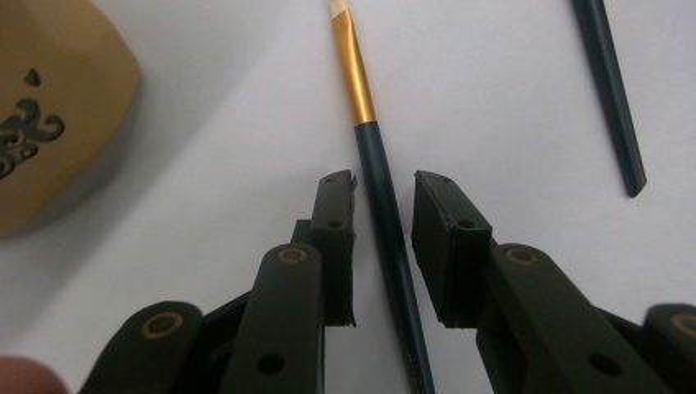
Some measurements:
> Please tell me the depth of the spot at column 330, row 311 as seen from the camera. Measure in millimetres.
Somewhere near 77mm.
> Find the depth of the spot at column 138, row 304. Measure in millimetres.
Close to 107mm.
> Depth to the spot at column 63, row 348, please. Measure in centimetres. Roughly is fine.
Around 10cm.
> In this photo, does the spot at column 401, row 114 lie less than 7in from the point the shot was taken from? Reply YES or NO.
YES.
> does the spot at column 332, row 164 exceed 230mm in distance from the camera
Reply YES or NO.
NO.
